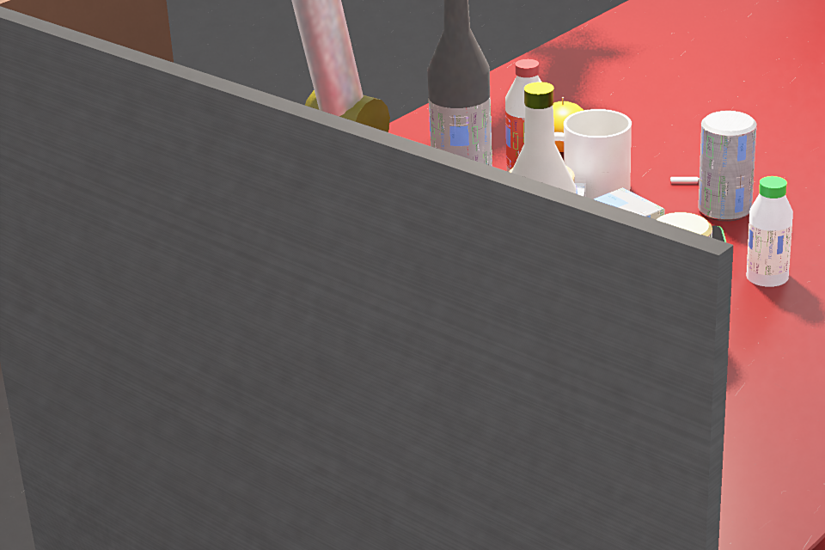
Query: Report the depth value at the bottle at x=770, y=235.
a: 199 cm b: 633 cm c: 355 cm
Result: a: 199 cm
Query: Which is closest to the camera between the mug at x=598, y=150 and the spot at pixel x=351, y=188?
a: the mug at x=598, y=150 b: the spot at pixel x=351, y=188
Result: b: the spot at pixel x=351, y=188
Query: From where this photo was taken, how far away is the can at x=727, y=165?
a: 451 cm b: 213 cm
Result: b: 213 cm
